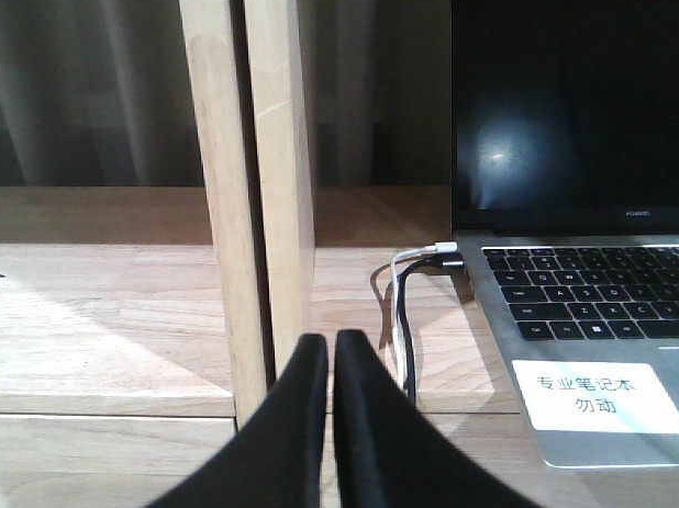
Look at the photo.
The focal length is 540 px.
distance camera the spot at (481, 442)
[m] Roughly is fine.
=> 0.33 meters
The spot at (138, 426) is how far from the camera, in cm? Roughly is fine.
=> 33 centimeters
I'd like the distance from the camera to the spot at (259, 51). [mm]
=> 223 millimeters
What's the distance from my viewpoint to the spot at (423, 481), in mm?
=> 66 millimeters
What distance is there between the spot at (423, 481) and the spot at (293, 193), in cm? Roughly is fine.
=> 20 centimeters
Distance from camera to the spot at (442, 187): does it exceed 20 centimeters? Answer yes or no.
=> yes
